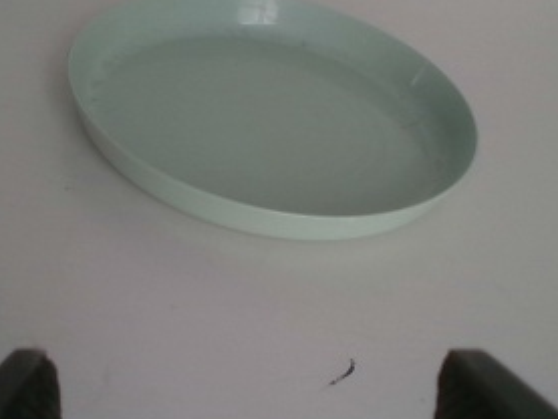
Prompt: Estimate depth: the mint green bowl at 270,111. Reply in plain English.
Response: About 42.7 centimeters from the camera.

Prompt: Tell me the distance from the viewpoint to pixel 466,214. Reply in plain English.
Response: Somewhere near 39.7 centimeters.

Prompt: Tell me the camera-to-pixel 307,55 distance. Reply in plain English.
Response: The depth is 47.9 centimeters.

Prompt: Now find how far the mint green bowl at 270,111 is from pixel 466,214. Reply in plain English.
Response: Best guess: 10.0 centimeters.

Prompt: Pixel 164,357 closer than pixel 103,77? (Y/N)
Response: Y

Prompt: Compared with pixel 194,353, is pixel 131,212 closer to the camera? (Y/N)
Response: N

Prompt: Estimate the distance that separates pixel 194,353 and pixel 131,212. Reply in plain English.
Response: Estimated: 7.3 centimeters.

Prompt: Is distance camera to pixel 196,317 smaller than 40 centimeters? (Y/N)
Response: Y

